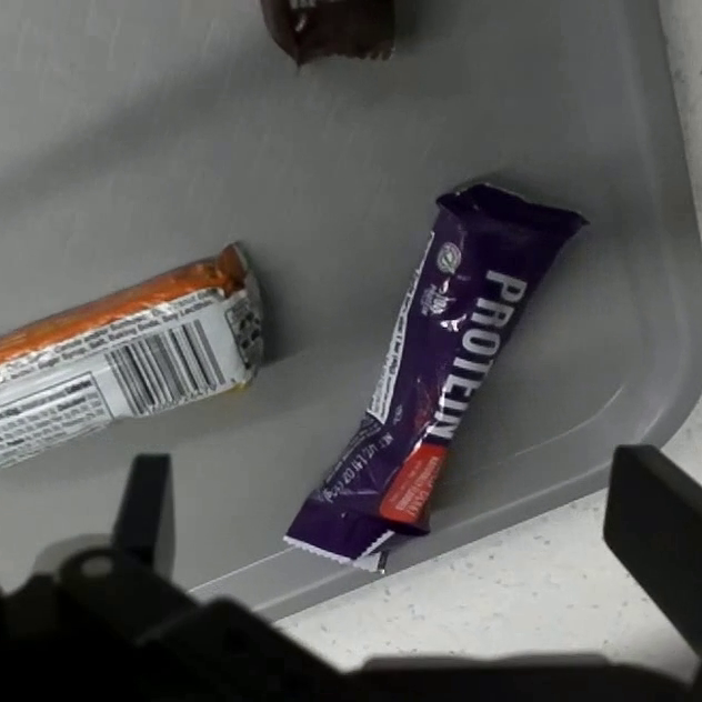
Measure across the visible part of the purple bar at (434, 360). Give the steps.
Physical size: about 14.3 cm
Endpoints: (331, 559), (519, 196)
Size in pixels = sqrt((519 - 331)^2 + (559 - 196)^2) = 409 px
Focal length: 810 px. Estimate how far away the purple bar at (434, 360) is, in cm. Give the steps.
Depth = focal length * physical size / size in pixels = 810 * 14.3 / 409 = 28.3 cm
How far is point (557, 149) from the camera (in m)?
0.255
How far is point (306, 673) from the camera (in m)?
0.084
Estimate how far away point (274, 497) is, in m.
0.319
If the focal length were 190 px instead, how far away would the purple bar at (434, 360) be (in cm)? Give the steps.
Depth = focal length * physical size / size in pixels = 190 * 14.3 / 409 = 6.6 cm
